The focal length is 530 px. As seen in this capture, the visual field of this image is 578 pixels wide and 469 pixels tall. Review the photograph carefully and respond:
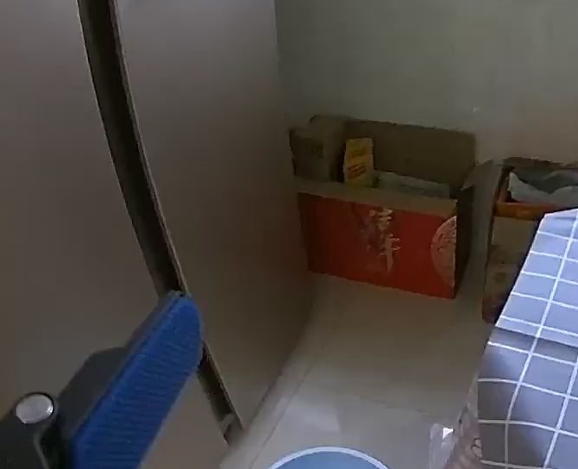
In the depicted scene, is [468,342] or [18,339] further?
[468,342]

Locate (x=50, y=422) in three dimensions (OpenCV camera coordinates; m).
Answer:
(-0.040, 0.032, 0.078)

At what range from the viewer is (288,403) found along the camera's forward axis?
1237 mm

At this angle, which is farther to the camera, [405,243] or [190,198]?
[405,243]

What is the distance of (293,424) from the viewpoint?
1.189 m

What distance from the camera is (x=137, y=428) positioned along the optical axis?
9.4 cm

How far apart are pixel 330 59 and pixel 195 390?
3.132ft

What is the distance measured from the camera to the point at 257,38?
0.971m

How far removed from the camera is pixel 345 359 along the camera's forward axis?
1.323 metres

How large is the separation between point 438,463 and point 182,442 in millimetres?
526

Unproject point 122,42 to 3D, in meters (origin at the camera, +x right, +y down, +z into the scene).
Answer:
(-0.237, -0.246, 0.670)

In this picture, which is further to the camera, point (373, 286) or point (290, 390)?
point (373, 286)

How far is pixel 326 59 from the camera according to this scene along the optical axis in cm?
144.3

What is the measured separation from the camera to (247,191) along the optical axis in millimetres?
1055

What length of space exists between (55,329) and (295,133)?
0.914 meters

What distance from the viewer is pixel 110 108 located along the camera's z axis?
0.717m

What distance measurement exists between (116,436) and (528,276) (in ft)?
1.483

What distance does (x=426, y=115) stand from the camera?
1395 millimetres

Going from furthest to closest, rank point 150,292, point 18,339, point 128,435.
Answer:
point 150,292, point 18,339, point 128,435

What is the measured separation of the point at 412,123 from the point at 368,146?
0.148 m

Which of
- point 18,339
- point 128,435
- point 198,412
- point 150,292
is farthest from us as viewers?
point 198,412

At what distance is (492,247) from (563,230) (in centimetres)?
71.6

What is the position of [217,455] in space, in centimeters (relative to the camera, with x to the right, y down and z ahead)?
(-17.4, 47.9, 108.3)
